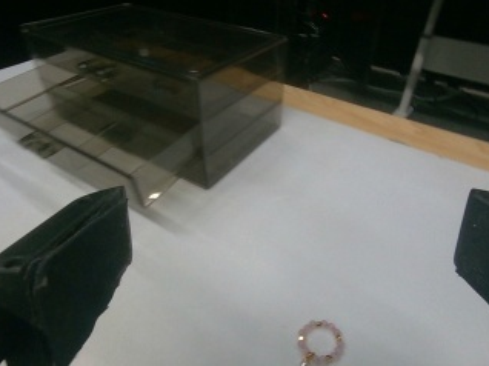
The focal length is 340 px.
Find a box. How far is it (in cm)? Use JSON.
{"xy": [163, 82], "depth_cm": 25.9}
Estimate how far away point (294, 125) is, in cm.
39.1
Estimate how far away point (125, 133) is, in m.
0.327
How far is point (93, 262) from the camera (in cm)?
6.9
